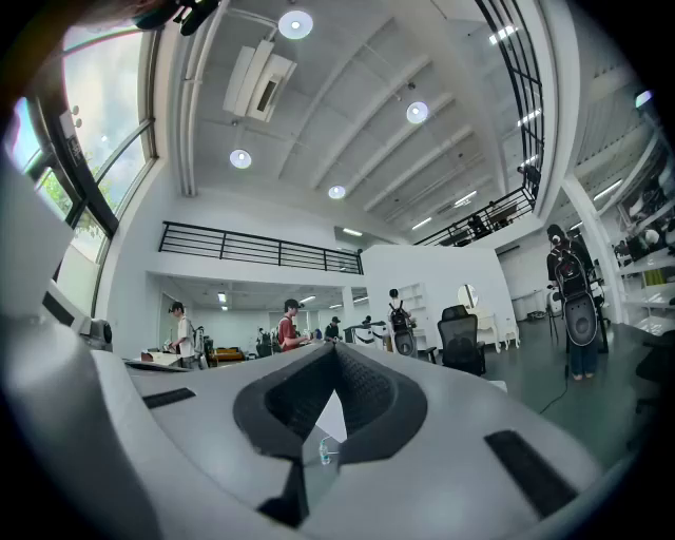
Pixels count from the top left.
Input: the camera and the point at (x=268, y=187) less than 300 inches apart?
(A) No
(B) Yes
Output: (B) Yes
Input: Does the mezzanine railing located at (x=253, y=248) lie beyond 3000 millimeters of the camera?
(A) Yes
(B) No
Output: (A) Yes
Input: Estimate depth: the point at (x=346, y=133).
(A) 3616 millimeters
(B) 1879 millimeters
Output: (A) 3616 millimeters
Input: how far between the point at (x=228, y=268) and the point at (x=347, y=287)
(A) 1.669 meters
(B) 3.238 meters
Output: (B) 3.238 meters
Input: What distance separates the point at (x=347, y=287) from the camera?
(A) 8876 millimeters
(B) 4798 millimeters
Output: (B) 4798 millimeters
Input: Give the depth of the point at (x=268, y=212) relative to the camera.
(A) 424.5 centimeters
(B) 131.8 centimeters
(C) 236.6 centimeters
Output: (A) 424.5 centimeters
